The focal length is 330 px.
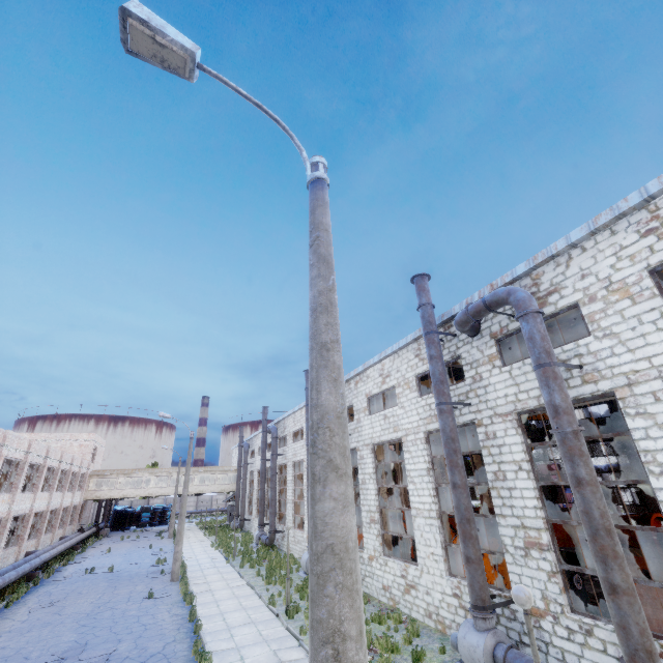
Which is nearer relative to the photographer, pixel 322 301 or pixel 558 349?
pixel 322 301

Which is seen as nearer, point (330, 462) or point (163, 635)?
point (330, 462)

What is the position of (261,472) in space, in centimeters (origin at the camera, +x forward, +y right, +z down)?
(3359, -709, 1433)

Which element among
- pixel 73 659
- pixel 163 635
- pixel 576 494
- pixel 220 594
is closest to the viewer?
pixel 576 494

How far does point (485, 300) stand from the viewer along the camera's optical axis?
1066 cm

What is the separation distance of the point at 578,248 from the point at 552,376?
3918 mm

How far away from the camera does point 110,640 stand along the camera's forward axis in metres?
12.8

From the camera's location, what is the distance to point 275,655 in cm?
1093

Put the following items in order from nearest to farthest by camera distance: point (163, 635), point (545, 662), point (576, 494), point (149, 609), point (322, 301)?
point (322, 301), point (576, 494), point (545, 662), point (163, 635), point (149, 609)

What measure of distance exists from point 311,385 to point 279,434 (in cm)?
3274

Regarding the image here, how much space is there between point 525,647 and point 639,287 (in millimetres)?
10294

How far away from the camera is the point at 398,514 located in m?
38.0

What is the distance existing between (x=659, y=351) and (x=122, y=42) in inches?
445

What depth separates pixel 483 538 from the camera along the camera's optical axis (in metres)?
15.7

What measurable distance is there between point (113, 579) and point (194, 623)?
12115 mm

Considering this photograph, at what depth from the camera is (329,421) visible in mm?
2818

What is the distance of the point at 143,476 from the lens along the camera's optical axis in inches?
1816

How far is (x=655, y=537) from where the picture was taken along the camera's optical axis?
1769 cm

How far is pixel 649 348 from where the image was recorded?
25.4 ft

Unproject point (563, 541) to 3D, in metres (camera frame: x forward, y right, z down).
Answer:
(21.16, 14.78, 13.39)

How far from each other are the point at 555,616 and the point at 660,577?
3.32 metres

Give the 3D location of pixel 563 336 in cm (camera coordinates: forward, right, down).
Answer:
(1494, 1043, 21)

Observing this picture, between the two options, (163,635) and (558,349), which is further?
(163,635)
